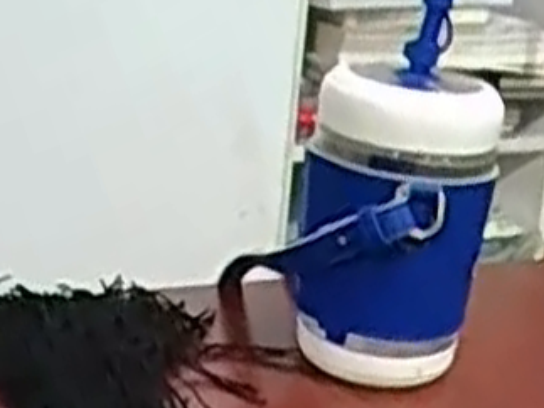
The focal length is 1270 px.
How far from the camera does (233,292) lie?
0.723 meters

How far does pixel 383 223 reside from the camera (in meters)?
0.551

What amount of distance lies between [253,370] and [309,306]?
41mm

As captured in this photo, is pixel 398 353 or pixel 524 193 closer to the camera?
pixel 398 353

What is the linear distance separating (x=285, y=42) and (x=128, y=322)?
1068 mm

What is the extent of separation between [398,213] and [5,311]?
19.5cm

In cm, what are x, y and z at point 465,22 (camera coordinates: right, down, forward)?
(27.1, -25.4, 176.1)

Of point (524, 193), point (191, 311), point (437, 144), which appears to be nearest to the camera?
point (437, 144)

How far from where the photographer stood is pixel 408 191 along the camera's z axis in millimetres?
568

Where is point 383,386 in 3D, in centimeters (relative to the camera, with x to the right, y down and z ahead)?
(5.4, 8.8, 61.1)

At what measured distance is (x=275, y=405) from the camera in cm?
60.2

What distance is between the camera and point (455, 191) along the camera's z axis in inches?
23.15

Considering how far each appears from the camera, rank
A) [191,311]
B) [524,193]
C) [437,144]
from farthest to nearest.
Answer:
[524,193] > [191,311] > [437,144]

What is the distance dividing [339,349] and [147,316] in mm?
103

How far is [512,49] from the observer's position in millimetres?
1729

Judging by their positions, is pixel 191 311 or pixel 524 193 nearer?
pixel 191 311

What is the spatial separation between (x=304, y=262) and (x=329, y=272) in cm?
1.5

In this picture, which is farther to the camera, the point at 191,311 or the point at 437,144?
the point at 191,311

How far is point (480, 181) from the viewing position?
0.594 metres

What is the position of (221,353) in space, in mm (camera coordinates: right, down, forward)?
(-25, 73, 630)

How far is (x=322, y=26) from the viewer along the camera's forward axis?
1.693 m

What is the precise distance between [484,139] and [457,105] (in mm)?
26

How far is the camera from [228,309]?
736mm
